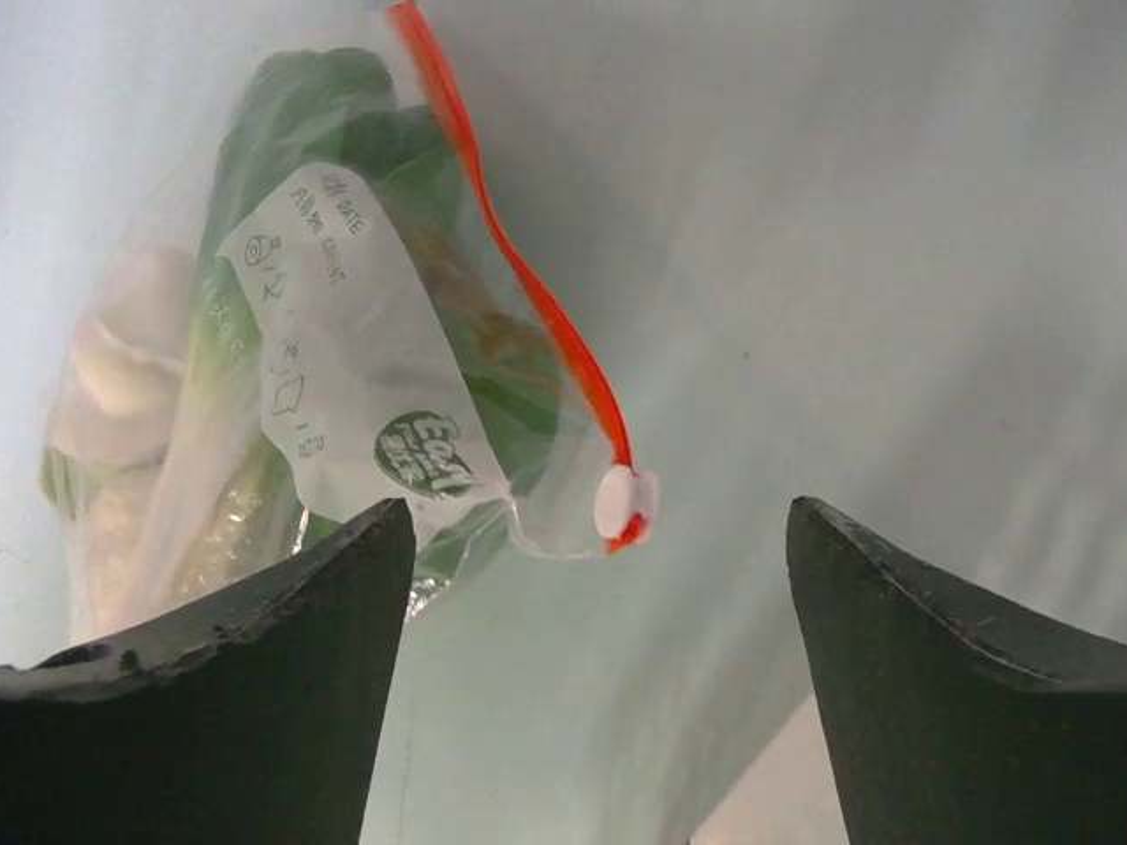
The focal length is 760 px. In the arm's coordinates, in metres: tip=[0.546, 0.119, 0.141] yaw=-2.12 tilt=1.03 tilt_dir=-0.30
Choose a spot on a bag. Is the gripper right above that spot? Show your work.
Bag: pixel (330, 360)
Where the gripper would land: (615, 512)
Error right in the image ≈ -0.074 m
Error up in the image ≈ 0.036 m
Image right, in the arm's axes = (cos(yaw), sin(yaw)) = (cos(-2.12), sin(-2.12)) = (-0.522, -0.853)
Image up, in the arm's axes = (-sin(yaw), cos(yaw)) = (0.853, -0.522)
Move = error right × image right + error up × image up = -0.074 × (-0.522, -0.853) + 0.036 × (0.853, -0.522) = (0.069, 0.044) m
Goal = tip + move = (0.546, 0.119) + (0.069, 0.044) = (0.615, 0.163) m
Length of the move = √(0.069² + 0.044²) = 0.082 m
Lined up (within 0.02 m)? 0.082 ≥ 0.02, so no
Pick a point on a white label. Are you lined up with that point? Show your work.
White label: pixel (370, 423)
Where the gripper would land: (615, 512)
Error right in the image ≈ -0.058 m
Error up in the image ≈ 0.020 m
Image right, in the arm's axes = (cos(yaw), sin(yaw)) = (cos(-2.12), sin(-2.12)) = (-0.522, -0.853)
Image up, in the arm's axes = (-sin(yaw), cos(yaw)) = (0.853, -0.522)
Move = error right × image right + error up × image up = -0.058 × (-0.522, -0.853) + 0.020 × (0.853, -0.522) = (0.047, 0.039) m
Goal = tip + move = (0.546, 0.119) + (0.047, 0.039) = (0.593, 0.158) m
Length of the move = √(0.047² + 0.039²) = 0.061 m
Lined up (within 0.02 m)? 0.061 ≥ 0.02, so no
